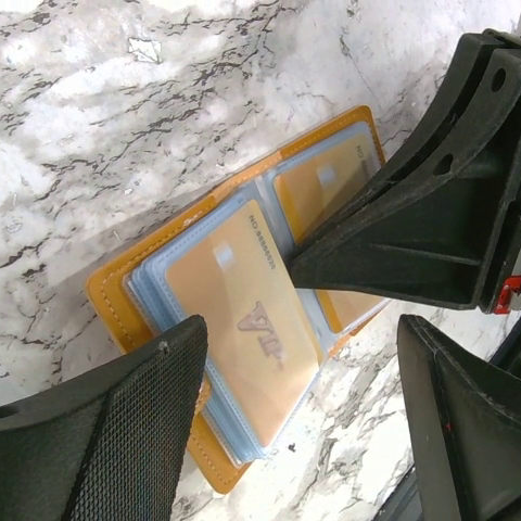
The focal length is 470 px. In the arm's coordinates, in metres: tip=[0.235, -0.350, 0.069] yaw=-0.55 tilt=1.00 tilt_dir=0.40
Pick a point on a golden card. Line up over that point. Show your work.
Golden card: pixel (229, 281)
Spot straight below the gripper: (239, 307)
Offset right in the image ≈ -0.003 m
Offset up in the image ≈ 0.010 m
Image right, in the arm's axes = (cos(yaw), sin(yaw)) = (cos(-0.55), sin(-0.55)) = (0.853, -0.523)
Image up, in the arm's axes = (-sin(yaw), cos(yaw)) = (0.523, 0.853)
Move = offset right · image right + offset up · image up = -0.003 · (0.853, -0.523) + 0.010 · (0.523, 0.853) = (0.003, 0.010) m
New position = tip + move = (0.235, -0.350) + (0.003, 0.010) = (0.238, -0.340) m
Length of the move = √(0.003² + 0.010²) = 0.010 m
Already lined up (within 0.02 m)? 0.010 < 0.02, so yes
